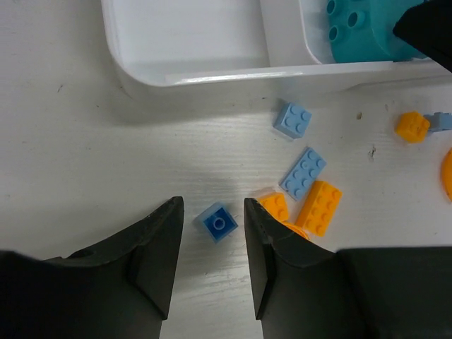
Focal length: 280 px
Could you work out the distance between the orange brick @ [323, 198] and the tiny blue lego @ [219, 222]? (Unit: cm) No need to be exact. Somewhere around 7 cm.
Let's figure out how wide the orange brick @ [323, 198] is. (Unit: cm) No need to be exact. Approximately 2 cm.
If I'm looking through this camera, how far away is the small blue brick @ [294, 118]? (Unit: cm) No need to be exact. The camera is 16 cm from the small blue brick @ [294, 118].
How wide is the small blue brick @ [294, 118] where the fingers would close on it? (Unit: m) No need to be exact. My estimate is 0.02 m.
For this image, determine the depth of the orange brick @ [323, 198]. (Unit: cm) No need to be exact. About 17 cm from the camera.
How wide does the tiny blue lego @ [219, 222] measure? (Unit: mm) Approximately 15 mm.
